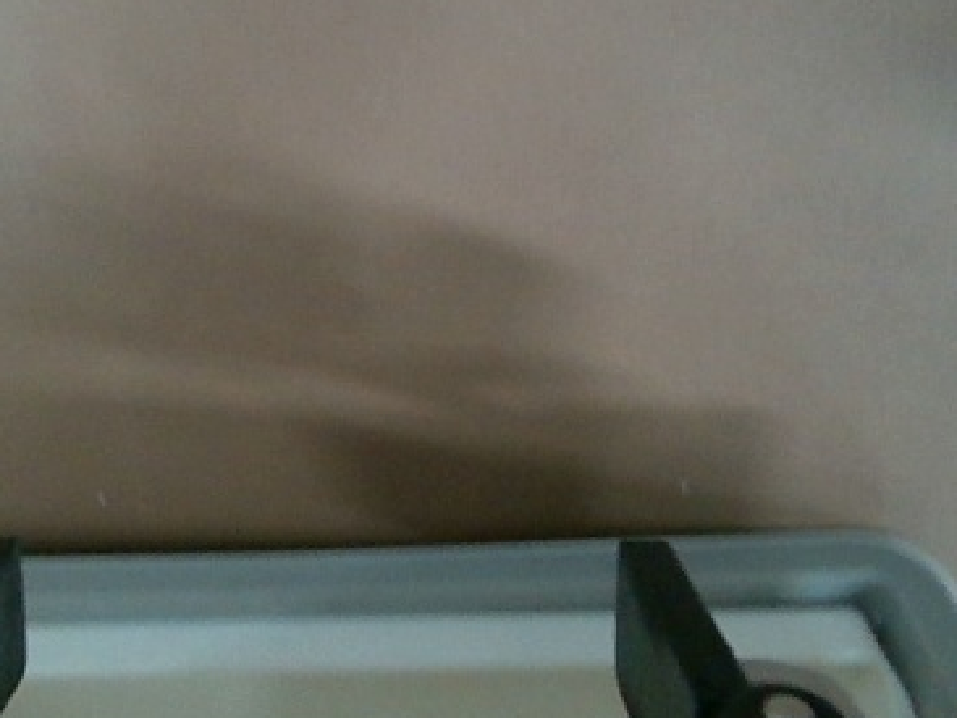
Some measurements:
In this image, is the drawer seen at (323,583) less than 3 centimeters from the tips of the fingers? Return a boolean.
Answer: false
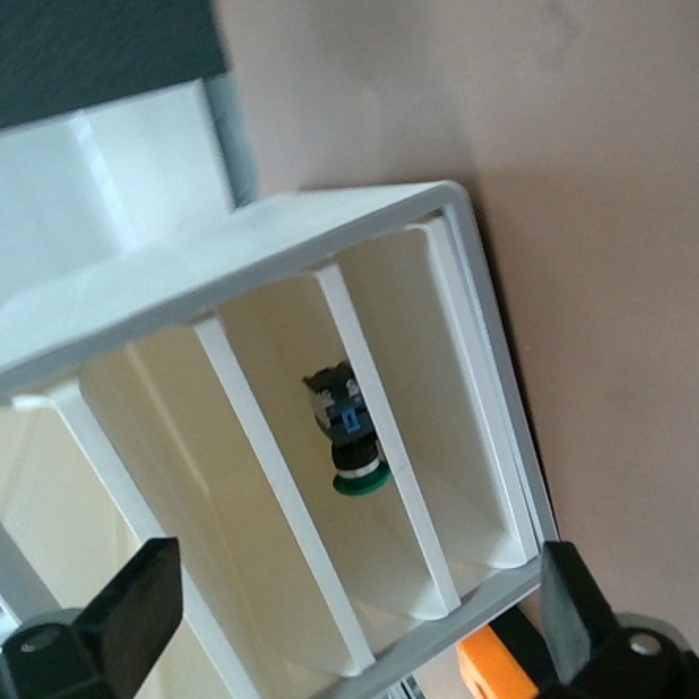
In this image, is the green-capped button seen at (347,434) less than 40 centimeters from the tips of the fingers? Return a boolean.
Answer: true
